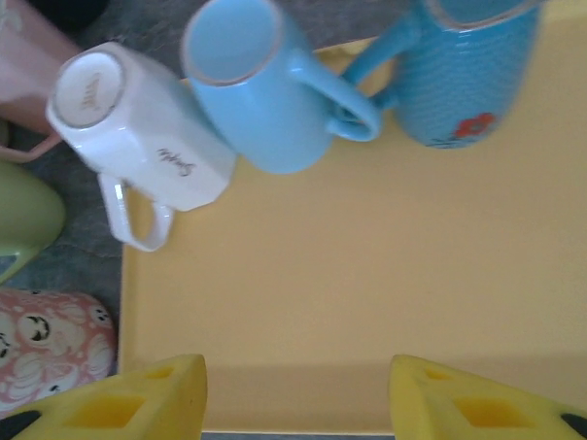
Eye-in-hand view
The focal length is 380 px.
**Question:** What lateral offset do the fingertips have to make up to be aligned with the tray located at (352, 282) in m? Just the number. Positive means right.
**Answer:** +0.037

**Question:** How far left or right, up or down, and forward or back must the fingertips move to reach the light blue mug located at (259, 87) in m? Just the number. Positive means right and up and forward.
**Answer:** [-0.020, +0.053, +0.139]

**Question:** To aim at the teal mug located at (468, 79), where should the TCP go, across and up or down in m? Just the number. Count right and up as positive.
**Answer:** [+0.087, +0.058]

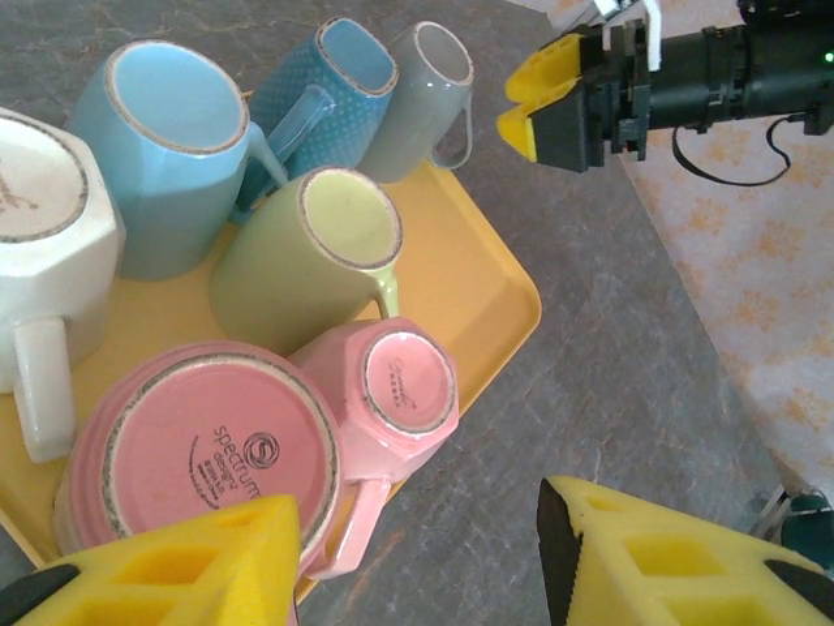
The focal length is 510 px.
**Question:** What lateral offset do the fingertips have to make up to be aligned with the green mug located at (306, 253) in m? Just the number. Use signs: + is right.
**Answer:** -0.051

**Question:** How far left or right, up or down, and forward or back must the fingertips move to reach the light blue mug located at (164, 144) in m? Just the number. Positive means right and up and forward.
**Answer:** [-0.102, +0.045, +0.142]

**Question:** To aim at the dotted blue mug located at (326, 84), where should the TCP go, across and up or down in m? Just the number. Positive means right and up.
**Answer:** [-0.051, +0.064]

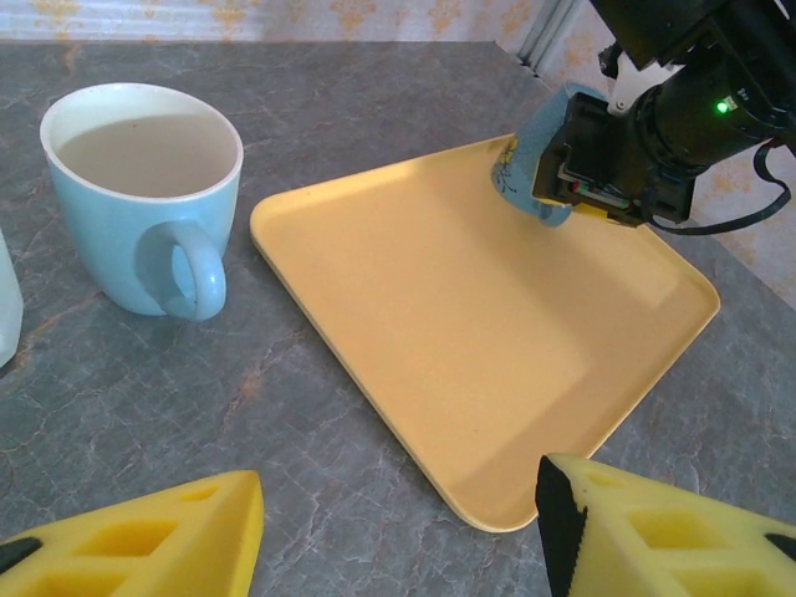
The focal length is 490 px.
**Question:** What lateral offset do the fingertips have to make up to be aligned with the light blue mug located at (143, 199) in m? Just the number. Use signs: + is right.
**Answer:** -0.104

